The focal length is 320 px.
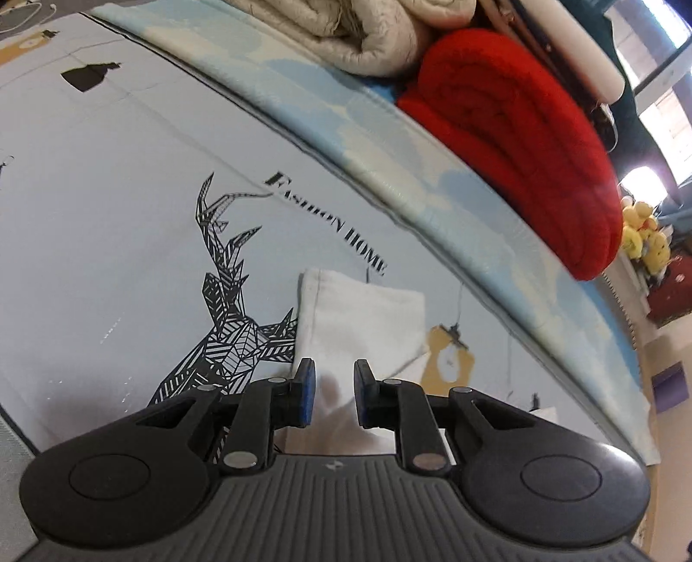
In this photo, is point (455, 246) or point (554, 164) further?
point (554, 164)

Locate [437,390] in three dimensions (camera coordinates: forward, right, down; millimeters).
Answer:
(230, 74, 76)

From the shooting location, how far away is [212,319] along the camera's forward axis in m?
0.165

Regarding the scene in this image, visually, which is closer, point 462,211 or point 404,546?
point 404,546

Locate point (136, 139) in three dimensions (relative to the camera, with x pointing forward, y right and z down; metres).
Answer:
(0.185, -0.152, -0.112)

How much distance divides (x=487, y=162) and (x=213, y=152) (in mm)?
452

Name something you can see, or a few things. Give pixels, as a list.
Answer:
- sleeve [359, 328]

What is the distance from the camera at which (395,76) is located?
44.9cm

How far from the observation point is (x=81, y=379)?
0.366 ft

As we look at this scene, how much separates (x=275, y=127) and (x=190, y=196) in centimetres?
12.9

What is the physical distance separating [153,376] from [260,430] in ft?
0.313

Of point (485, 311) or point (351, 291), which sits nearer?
point (351, 291)

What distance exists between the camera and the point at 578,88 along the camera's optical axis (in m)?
0.387

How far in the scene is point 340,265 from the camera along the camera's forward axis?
0.235 meters

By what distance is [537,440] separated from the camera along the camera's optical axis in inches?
2.37

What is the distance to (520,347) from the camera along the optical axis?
33.2 cm

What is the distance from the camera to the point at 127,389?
0.405 feet

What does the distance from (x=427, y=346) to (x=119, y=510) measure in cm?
23.3
